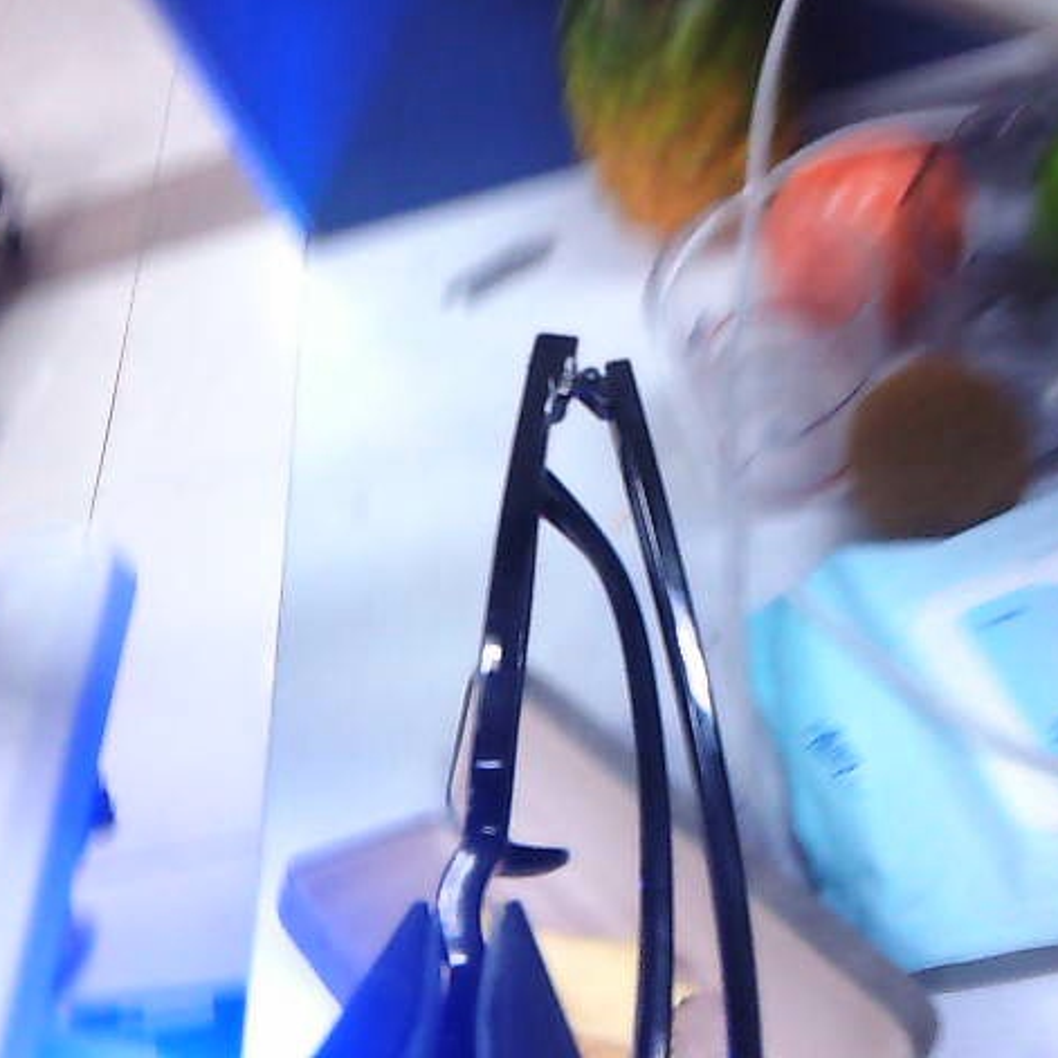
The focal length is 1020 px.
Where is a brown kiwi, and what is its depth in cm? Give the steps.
Position in the image: (935, 439)
Endpoints: (926, 356), (945, 534)
Size in pixels = √((945 - 926)² + (534 - 356)²) = 179 px
True size ≈ 5.9 cm
Depth = focal length · true size / size in pixels = 1020 · 5.9 / 179 = 33.6 cm
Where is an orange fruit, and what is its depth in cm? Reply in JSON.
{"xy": [854, 219], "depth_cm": 35.8}
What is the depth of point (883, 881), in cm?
27.4
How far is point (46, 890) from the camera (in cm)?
38.3
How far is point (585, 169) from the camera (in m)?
0.53
